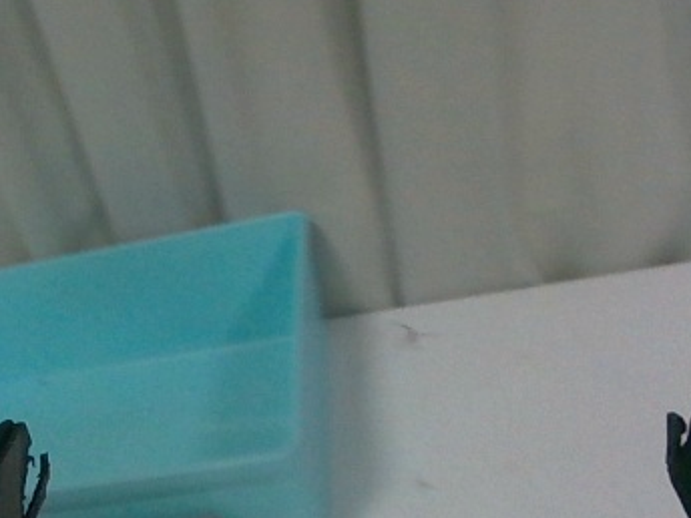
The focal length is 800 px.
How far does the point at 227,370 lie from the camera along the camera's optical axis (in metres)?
0.580

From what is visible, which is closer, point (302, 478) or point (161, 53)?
point (302, 478)

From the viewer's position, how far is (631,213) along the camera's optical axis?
0.583 meters

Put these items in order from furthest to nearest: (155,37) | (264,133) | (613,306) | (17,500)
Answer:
1. (613,306)
2. (264,133)
3. (155,37)
4. (17,500)

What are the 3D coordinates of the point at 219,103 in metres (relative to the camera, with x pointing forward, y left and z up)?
(0.509, 0.081, 0.100)

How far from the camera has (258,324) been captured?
1.952ft

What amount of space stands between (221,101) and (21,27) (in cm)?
13.8

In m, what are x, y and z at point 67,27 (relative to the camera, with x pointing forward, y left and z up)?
(0.475, 0.172, 0.143)

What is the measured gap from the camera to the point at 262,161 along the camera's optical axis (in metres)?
0.539

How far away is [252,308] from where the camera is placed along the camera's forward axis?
58.8 cm

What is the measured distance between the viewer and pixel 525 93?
20.61 inches

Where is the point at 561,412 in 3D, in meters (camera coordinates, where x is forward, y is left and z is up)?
(0.495, -0.128, -0.092)

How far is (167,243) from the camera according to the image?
0.560 metres

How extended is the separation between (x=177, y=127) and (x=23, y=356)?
0.231m

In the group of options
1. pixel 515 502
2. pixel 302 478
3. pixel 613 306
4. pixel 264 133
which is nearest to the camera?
pixel 302 478

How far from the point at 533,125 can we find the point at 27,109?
33.7 cm

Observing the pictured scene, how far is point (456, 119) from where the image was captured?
1.703ft

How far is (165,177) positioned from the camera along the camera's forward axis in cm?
54.3

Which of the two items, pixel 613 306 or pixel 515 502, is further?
pixel 613 306

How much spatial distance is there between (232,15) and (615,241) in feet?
1.040

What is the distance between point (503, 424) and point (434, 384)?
0.057 m

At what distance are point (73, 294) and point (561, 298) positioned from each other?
355 mm

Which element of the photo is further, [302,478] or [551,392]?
[551,392]
